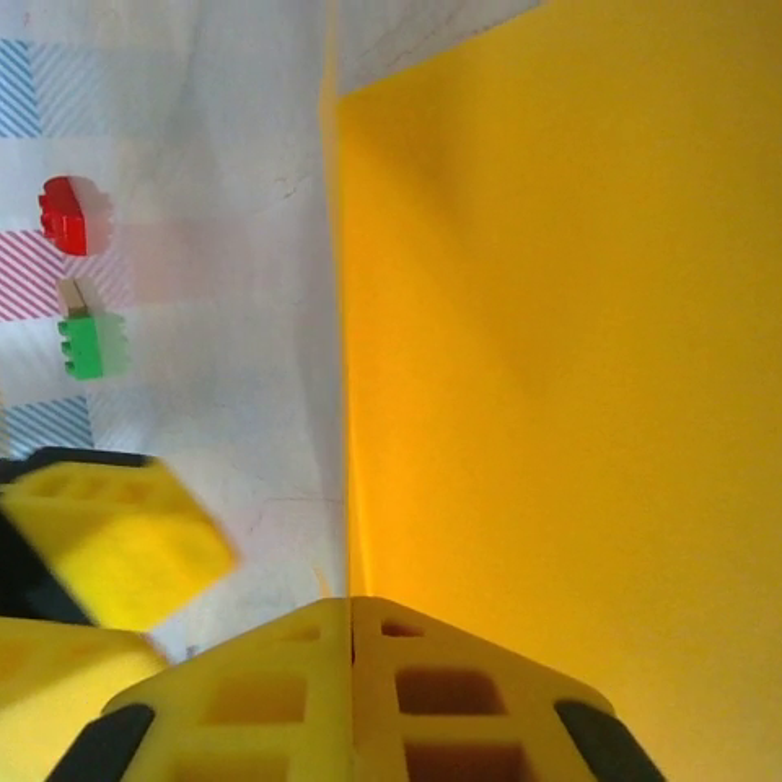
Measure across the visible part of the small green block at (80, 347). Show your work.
Real size ≈ 4.9 cm
Edge pixels: (75, 316), (86, 380)
Size in pixels = sqrt((86 - 75)^2 + (380 - 316)^2) = 65 px
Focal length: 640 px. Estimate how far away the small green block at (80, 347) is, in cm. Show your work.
Depth = focal length * real size / size in pixels = 640 * 4.9 / 65 = 48.2 cm
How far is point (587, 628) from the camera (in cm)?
9.9
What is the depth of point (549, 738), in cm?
5.7
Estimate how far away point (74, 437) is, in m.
0.696
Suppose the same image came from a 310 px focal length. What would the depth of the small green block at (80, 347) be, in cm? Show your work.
Depth = focal length * real size / size in pixels = 310 * 4.9 / 65 = 23.4 cm
